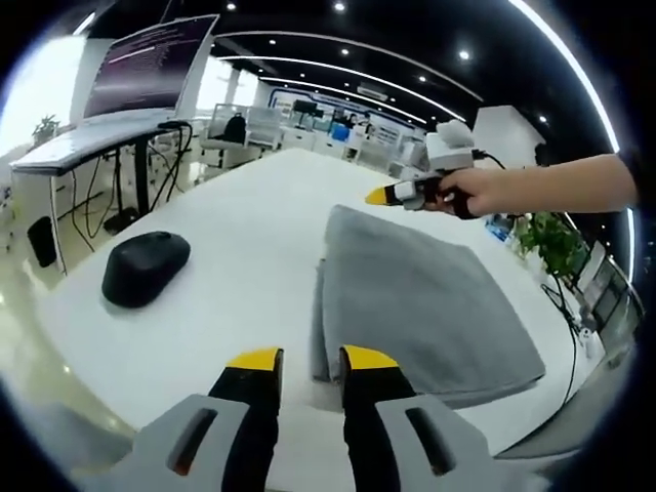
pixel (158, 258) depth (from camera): 150 mm
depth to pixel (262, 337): 152 mm
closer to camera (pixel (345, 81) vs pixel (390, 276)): pixel (390, 276)
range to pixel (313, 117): 5221 mm
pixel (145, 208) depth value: 441 mm
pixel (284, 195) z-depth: 407 mm
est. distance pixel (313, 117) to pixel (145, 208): 5948 mm
